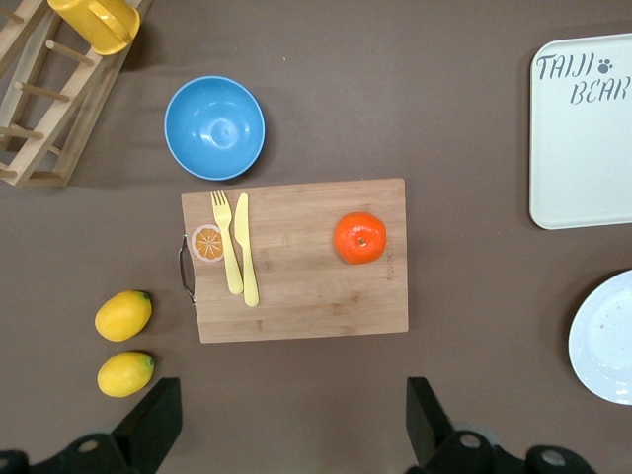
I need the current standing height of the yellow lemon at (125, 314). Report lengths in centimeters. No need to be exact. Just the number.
6
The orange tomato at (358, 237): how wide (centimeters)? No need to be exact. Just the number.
7
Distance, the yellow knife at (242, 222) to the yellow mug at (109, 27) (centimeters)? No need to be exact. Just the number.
29
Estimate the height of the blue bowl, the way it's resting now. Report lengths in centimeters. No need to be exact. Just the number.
5
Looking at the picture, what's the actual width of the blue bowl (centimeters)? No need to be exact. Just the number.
13
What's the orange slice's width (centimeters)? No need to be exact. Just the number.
5
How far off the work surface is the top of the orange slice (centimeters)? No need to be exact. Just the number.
2
